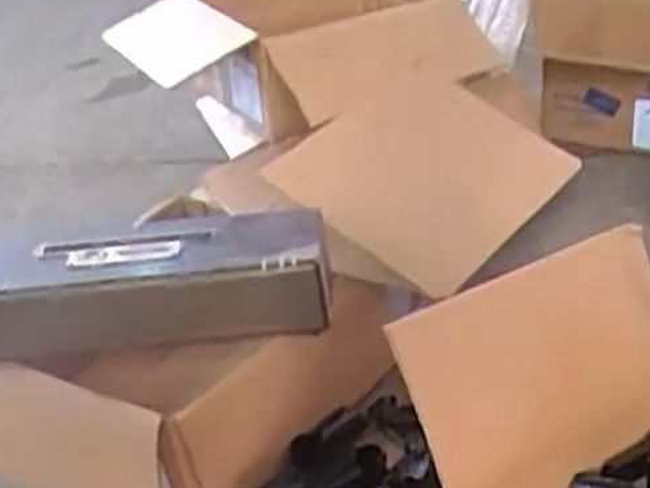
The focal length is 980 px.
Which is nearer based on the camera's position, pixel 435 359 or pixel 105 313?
pixel 435 359

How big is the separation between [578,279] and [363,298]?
1.154 feet

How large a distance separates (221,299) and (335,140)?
1.184 ft

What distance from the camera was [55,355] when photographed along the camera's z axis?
1028mm

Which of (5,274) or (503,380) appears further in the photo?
(5,274)

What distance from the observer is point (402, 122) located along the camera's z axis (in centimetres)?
125.6

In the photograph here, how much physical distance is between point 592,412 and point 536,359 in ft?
0.278

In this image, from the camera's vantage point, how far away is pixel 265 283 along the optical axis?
97.2cm

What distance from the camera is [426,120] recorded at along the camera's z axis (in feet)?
4.108

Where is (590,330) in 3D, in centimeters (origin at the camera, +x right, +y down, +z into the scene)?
(21.0, 6.8, 75.0)

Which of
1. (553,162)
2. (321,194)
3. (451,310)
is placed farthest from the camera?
(321,194)

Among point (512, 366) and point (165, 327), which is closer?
point (512, 366)

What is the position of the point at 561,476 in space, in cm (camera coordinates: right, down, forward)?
(19.0, 18.8, 76.4)

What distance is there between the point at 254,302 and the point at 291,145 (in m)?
0.419

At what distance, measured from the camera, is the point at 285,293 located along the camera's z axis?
0.974 metres

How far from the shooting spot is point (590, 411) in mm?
765

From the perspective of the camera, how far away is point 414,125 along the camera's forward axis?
1.254 m

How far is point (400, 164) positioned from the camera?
1272mm

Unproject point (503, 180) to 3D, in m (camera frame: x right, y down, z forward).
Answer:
(0.228, -0.082, 1.236)

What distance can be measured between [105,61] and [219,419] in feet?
4.844

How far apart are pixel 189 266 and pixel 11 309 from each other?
17.4cm

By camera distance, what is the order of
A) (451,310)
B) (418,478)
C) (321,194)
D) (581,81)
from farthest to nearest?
1. (581,81)
2. (321,194)
3. (418,478)
4. (451,310)

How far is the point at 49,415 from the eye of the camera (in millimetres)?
1025
